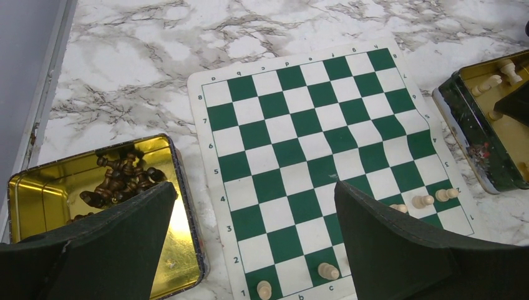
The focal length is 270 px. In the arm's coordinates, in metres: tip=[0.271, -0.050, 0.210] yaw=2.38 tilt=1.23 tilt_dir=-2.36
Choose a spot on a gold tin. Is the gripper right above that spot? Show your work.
Gold tin: pixel (47, 187)
Spot straight below the gripper: (250, 223)
Offset right in the image ≈ -0.242 m
Offset up in the image ≈ 0.040 m
Image right, in the arm's axes = (cos(yaw), sin(yaw)) = (cos(2.38), sin(2.38)) = (-0.724, 0.690)
Image up, in the arm's axes = (-sin(yaw), cos(yaw)) = (-0.690, -0.724)
Move = offset right × image right + offset up × image up = -0.242 × (-0.724, 0.690) + 0.040 × (-0.690, -0.724) = (0.148, -0.196) m
New position = tip + move = (0.271, -0.050) + (0.148, -0.196) = (0.419, -0.246) m
Length of the move = √(0.148² + (-0.196)²) = 0.246 m
Lined up (within 0.02 m)? 0.246 ≥ 0.02, so no
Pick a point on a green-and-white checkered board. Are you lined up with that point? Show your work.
Green-and-white checkered board: pixel (313, 119)
Spot straight below the gripper: (250, 223)
Offset right in the image ≈ 0.087 m
Offset up in the image ≈ 0.142 m
Image right, in the arm's axes = (cos(yaw), sin(yaw)) = (cos(2.38), sin(2.38)) = (-0.724, 0.690)
Image up, in the arm's axes = (-sin(yaw), cos(yaw)) = (-0.690, -0.724)
Move = offset right × image right + offset up × image up = 0.087 × (-0.724, 0.690) + 0.142 × (-0.690, -0.724) = (-0.161, -0.043) m
New position = tip + move = (0.271, -0.050) + (-0.161, -0.043) = (0.110, -0.093) m
Length of the move = √((-0.161)² + (-0.043)²) = 0.167 m
Lined up (within 0.02 m)? 0.167 ≥ 0.02, so no
